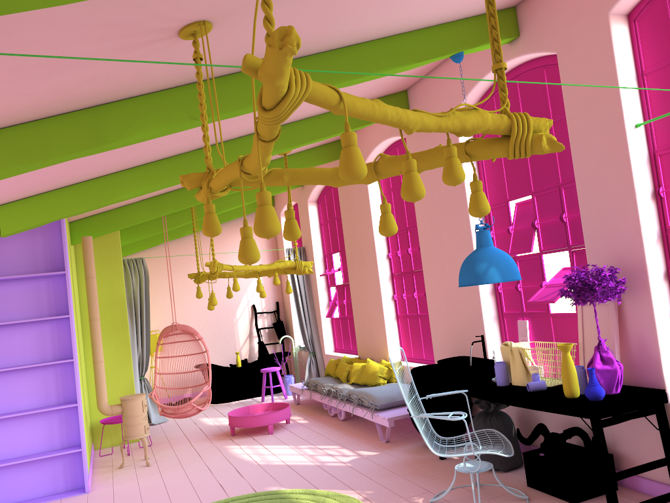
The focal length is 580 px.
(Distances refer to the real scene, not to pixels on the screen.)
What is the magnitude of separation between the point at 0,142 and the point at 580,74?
4205mm

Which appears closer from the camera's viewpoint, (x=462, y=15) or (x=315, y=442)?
(x=462, y=15)

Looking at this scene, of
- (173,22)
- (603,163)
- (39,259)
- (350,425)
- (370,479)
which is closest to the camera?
(173,22)

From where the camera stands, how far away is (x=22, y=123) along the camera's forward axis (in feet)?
12.0

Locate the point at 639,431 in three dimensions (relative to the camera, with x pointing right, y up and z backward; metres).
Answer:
(2.30, -1.31, -4.38)

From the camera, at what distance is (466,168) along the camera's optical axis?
619 centimetres

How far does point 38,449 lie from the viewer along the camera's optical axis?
6157 mm

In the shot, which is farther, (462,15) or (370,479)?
(370,479)

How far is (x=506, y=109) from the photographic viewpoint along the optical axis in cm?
268

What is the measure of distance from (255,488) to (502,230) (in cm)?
355

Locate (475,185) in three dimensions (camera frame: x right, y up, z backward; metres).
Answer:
(0.66, 0.34, -2.72)

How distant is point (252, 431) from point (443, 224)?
13.1 feet

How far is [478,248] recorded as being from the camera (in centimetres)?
487

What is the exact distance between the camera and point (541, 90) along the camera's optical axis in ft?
17.4

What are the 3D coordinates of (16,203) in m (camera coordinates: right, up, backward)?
(-2.96, 0.51, -5.39)

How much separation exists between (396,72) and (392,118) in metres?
2.76

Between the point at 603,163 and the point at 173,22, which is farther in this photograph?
the point at 603,163

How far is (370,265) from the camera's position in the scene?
847 centimetres

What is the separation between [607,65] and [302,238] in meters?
7.39

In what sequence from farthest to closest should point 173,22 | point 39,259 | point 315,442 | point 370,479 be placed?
point 315,442, point 39,259, point 370,479, point 173,22

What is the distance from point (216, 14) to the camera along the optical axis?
124 inches

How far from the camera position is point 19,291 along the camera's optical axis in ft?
20.5

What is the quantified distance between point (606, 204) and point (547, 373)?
1.58 meters
